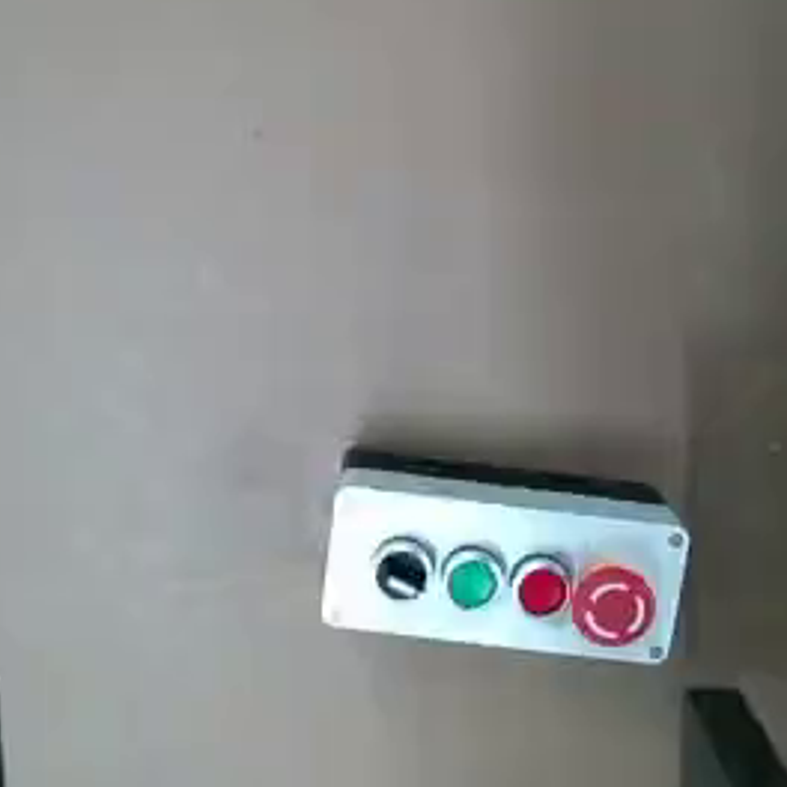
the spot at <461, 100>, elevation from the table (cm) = 0.0
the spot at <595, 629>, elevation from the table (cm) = 8.7
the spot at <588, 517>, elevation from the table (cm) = 6.6
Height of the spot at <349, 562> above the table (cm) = 6.7
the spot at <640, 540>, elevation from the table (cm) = 6.8
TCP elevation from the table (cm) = 44.6
